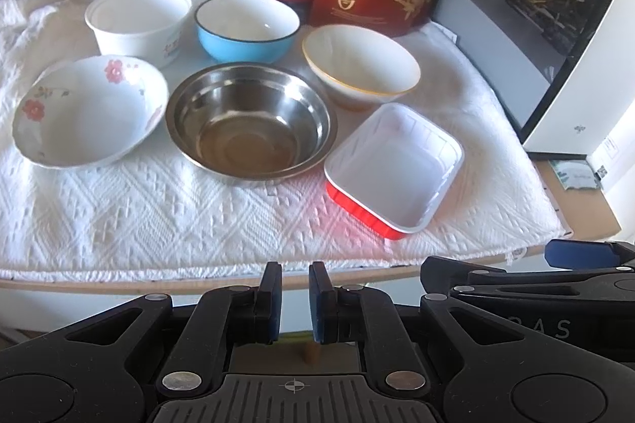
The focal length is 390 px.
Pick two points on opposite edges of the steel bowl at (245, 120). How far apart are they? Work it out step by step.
Actual size ≈ 16.8 cm
Edge pixels: (166, 122), (336, 122)
Size in pixels = 336 - 166 = 170 px
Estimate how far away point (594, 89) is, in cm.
39.0
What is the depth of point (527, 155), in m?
0.469
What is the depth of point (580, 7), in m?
0.338
